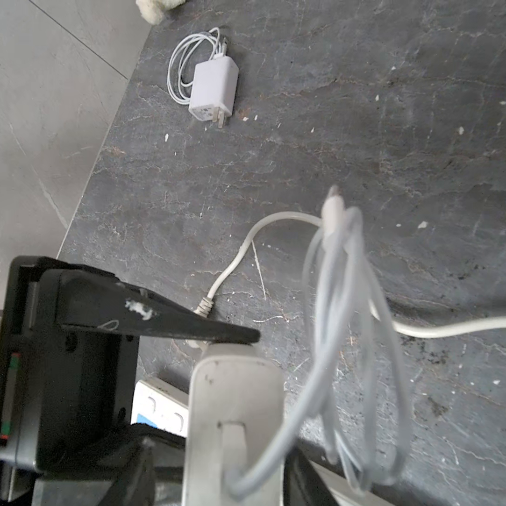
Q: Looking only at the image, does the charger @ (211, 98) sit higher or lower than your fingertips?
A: higher
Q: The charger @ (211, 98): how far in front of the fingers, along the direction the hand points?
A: 33.8 centimeters
